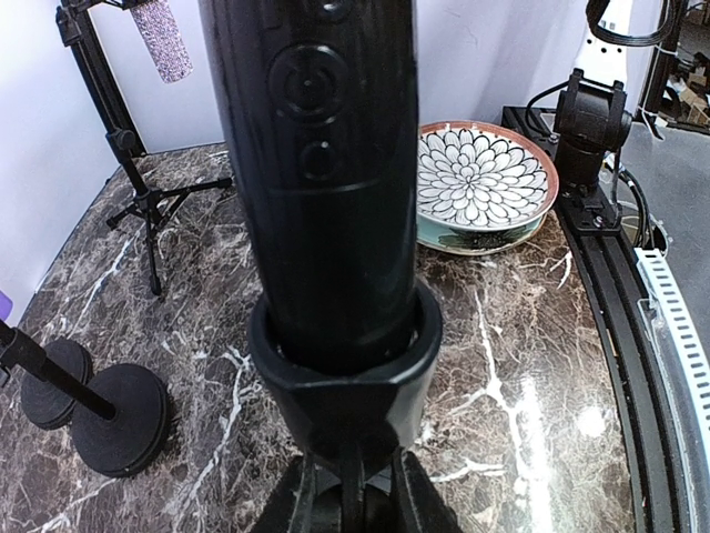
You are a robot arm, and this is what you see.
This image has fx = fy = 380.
**Question:** Which one is closer up, the point at x=560, y=293 or the point at x=285, y=325?
**Answer:** point at x=285, y=325

**Question:** What distance is the point at x=294, y=391 from the camera at in centimetres? Roughly is fine.
**Answer:** 7

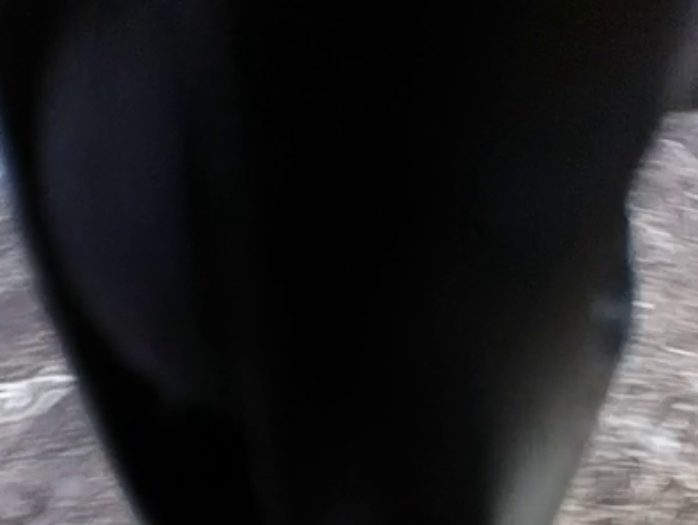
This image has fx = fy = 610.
**Question:** Which one is closer up, the point at x=25, y=294 or the point at x=644, y=508?
**Answer:** point at x=644, y=508

**Question:** What distance is the point at x=621, y=400 from the camera at in centimetres? Roughly is fine.
**Answer:** 23

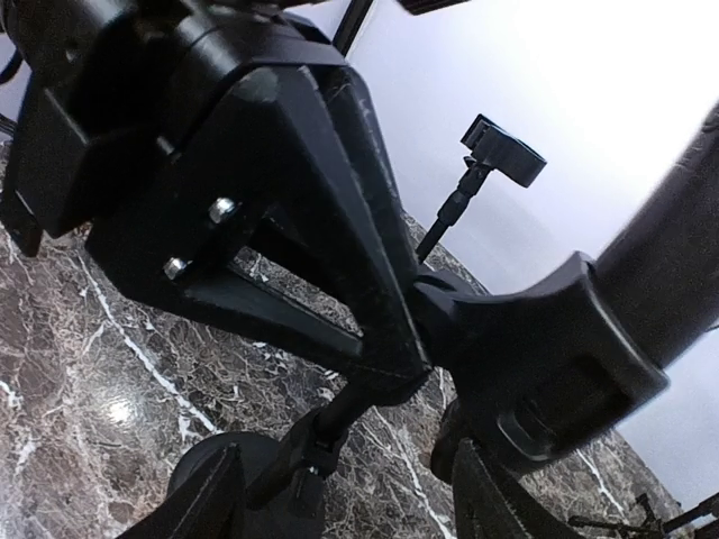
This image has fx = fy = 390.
**Question:** Which one is closer up, the point at x=41, y=355 or the point at x=397, y=475?
**Answer:** point at x=41, y=355

**Question:** What distance is the point at x=254, y=28 from the camera at in centimetres? Roughly is fine.
**Answer:** 6

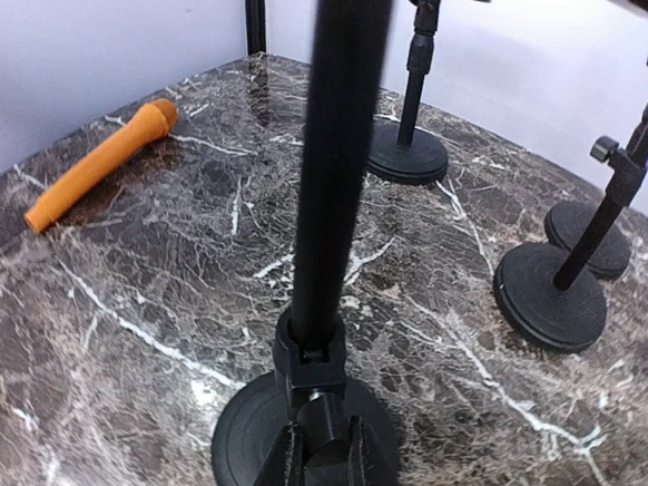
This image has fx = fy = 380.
**Question:** Which one is closer up, the point at x=414, y=211 or the point at x=215, y=418?
**Answer:** point at x=215, y=418

**Question:** What distance is the point at x=219, y=436 from the camera at in centimetres? Roughly is fine.
**Answer:** 20

